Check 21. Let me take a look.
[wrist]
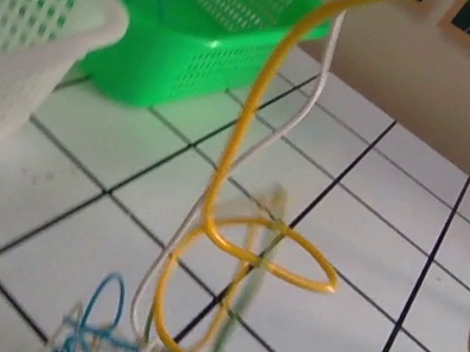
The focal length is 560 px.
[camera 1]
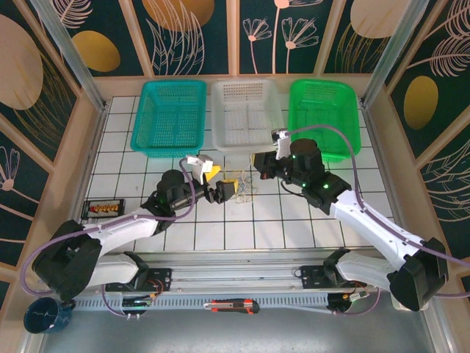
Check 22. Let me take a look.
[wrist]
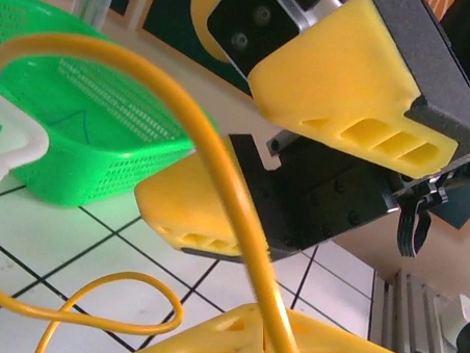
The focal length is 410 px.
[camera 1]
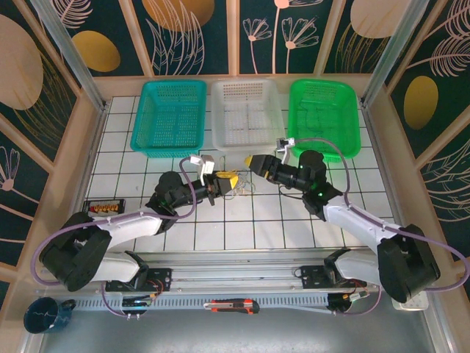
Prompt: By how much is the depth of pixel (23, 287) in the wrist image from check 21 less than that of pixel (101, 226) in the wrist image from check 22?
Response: 140 mm.

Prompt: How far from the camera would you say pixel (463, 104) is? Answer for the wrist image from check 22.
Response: 109 mm.

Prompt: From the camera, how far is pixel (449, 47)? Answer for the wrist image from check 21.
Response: 664 mm.

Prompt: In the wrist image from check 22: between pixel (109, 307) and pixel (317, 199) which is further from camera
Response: Pixel (109, 307).

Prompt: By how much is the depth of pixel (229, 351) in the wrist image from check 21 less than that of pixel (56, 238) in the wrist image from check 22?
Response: 60 mm.

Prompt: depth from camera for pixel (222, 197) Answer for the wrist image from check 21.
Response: 419 mm.

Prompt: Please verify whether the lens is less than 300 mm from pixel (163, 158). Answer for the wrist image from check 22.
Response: No.

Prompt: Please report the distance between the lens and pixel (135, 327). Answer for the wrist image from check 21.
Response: 309 mm.

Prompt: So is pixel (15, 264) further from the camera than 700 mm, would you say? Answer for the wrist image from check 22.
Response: No.

